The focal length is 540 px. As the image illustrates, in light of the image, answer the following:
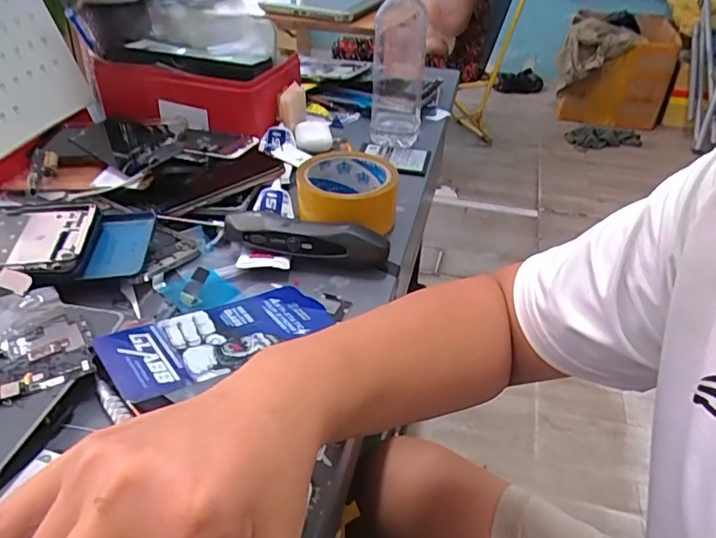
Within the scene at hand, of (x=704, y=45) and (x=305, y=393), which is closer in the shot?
(x=305, y=393)

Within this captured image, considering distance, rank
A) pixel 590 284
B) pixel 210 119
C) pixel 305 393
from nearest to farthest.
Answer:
pixel 305 393 → pixel 590 284 → pixel 210 119

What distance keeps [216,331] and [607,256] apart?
0.27 m

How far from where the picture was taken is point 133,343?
1.199ft

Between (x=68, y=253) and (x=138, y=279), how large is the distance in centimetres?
5.7

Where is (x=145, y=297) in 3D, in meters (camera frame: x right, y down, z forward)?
(-0.171, 0.023, 0.438)

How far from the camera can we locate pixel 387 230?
52.6 cm

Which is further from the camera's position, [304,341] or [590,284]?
[590,284]

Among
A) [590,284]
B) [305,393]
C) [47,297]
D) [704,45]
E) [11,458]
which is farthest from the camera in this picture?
[704,45]

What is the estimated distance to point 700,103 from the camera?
2.33m

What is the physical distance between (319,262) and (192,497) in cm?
28.7

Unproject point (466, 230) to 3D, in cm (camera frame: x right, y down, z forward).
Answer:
(37.7, -13.5, 189.1)

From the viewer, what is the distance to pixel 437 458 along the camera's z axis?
1.881 feet

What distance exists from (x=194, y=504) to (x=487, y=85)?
229.0 centimetres

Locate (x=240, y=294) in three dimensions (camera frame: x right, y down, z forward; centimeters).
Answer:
(-9.5, 2.0, 43.9)

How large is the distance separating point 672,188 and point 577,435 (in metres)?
1.04

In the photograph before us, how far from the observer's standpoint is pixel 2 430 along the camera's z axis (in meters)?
0.31

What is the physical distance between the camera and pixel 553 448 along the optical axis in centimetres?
120.7

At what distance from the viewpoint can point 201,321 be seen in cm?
39.7

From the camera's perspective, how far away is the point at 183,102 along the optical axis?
2.152ft

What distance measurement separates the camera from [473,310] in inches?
14.67

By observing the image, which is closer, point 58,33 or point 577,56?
point 58,33

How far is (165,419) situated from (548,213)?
1944 mm
